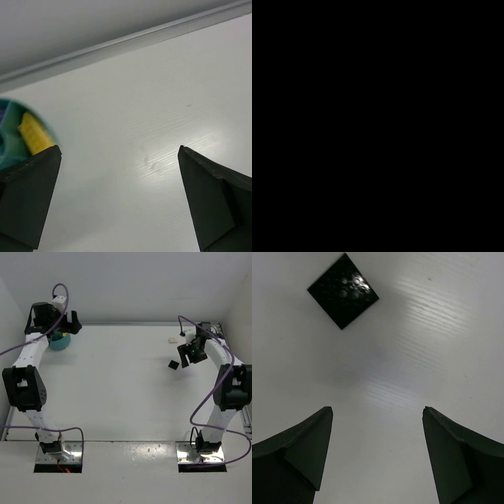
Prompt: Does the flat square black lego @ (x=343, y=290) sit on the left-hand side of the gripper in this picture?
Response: Yes.

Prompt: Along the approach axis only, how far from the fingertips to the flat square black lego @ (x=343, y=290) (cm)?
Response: 10.6 cm.

